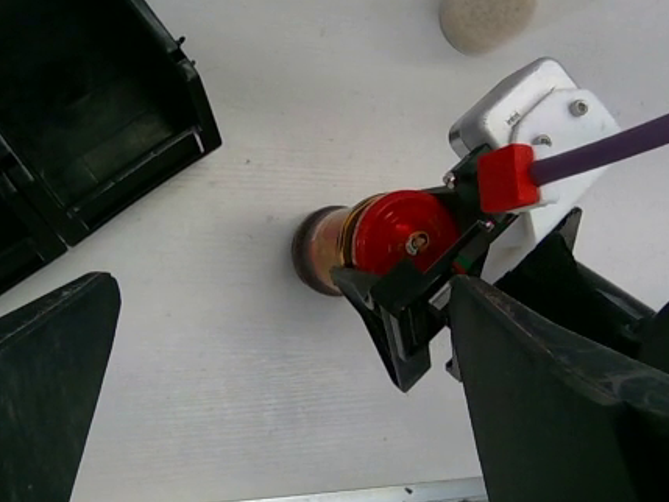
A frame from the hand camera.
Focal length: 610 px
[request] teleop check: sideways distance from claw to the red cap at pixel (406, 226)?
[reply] Right 2.4in
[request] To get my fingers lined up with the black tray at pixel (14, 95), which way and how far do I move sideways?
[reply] Left 7.4in
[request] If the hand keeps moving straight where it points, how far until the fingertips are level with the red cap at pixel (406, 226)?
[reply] About 5.0in
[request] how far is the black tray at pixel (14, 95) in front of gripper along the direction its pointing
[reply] About 9.2in
